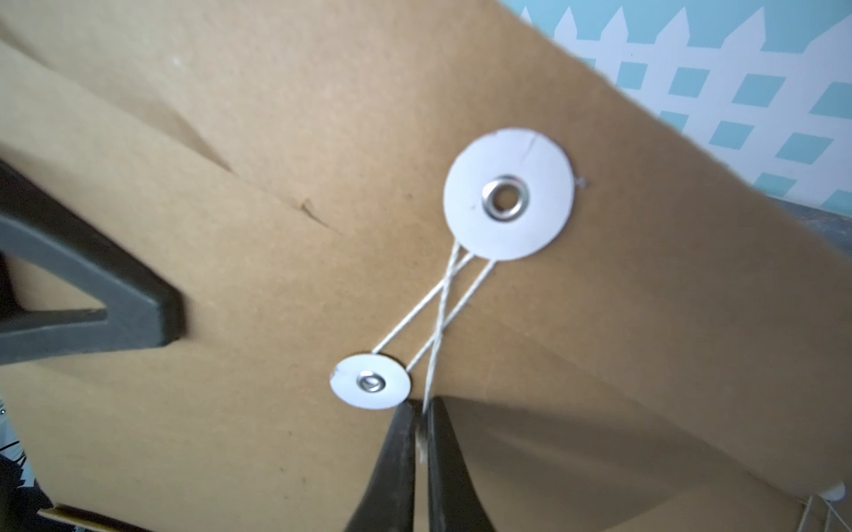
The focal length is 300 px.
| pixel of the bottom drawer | Not found. |
| the big disc at pixel (509, 193) lateral offset from the fingertips | Right by 1.7 centimetres. |
